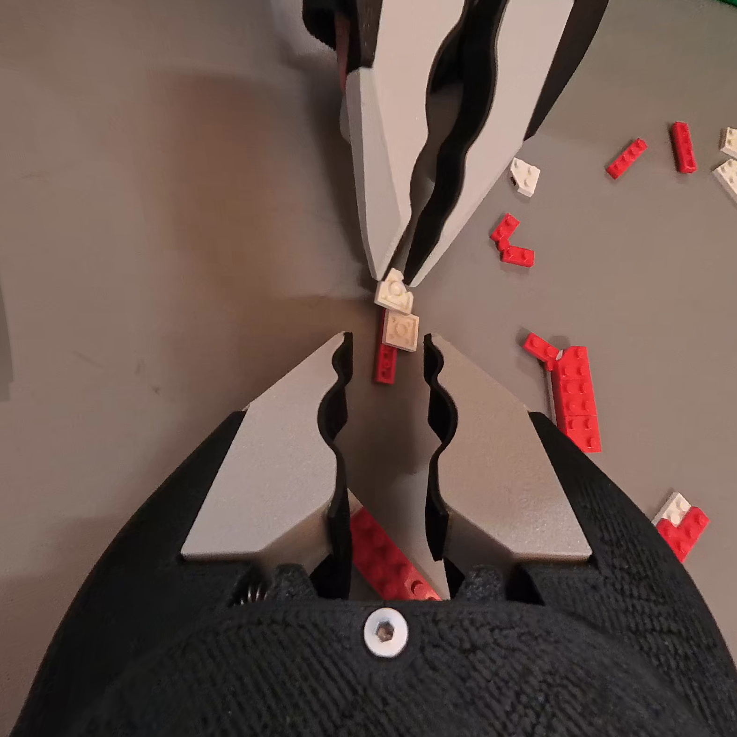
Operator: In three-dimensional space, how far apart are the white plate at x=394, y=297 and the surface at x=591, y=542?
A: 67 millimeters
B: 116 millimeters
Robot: B
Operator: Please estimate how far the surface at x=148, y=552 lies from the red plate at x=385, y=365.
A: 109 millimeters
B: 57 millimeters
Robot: A
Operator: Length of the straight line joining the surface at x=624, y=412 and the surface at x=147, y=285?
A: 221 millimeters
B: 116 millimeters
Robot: A
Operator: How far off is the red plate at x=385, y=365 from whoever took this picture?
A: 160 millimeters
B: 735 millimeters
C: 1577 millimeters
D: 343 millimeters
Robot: A
